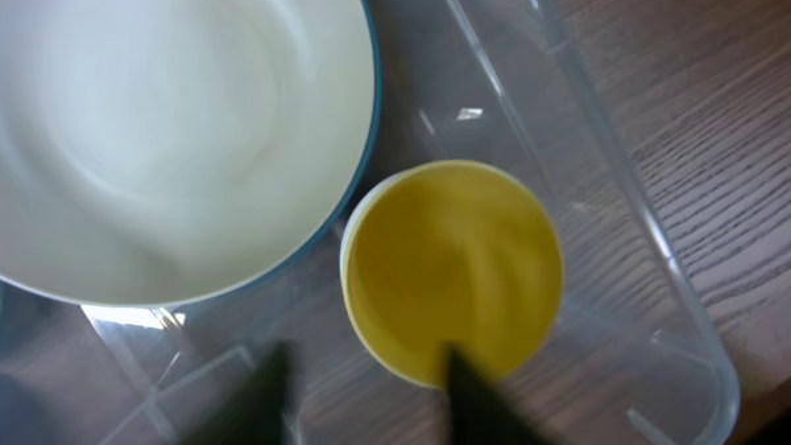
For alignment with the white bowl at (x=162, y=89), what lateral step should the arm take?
Should be 11.3 centimetres left.
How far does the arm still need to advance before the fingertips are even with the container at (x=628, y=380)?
Approximately 14.1 centimetres.
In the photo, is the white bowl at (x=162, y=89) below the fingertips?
No.
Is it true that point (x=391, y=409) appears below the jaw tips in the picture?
Yes.
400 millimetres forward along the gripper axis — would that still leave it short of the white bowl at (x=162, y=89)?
no
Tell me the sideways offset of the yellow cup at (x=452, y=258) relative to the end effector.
Close to 3.2 centimetres right.
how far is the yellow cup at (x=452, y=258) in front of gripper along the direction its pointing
6.4 centimetres from the fingertips.
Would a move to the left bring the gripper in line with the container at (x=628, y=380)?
no
